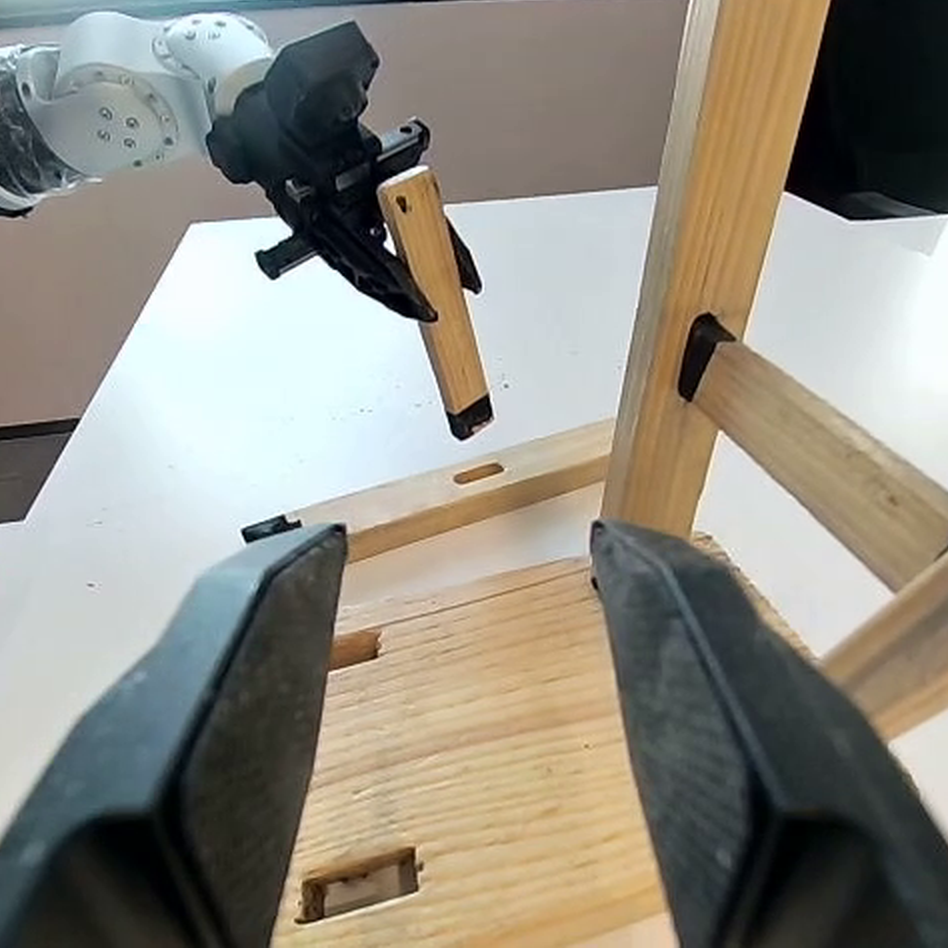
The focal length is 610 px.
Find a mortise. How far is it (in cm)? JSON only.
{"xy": [379, 879], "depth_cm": 18.7}
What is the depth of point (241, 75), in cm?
28.2
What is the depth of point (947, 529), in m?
0.13
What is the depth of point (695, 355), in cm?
20.4
